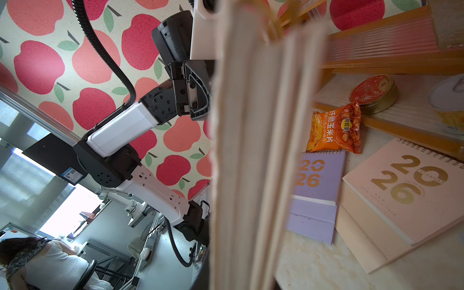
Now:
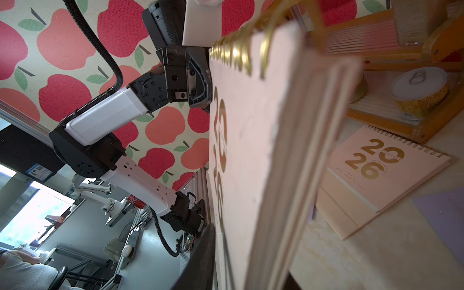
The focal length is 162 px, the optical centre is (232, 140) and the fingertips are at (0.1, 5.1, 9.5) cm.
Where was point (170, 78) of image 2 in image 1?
[179, 92]
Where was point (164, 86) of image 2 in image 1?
[173, 99]
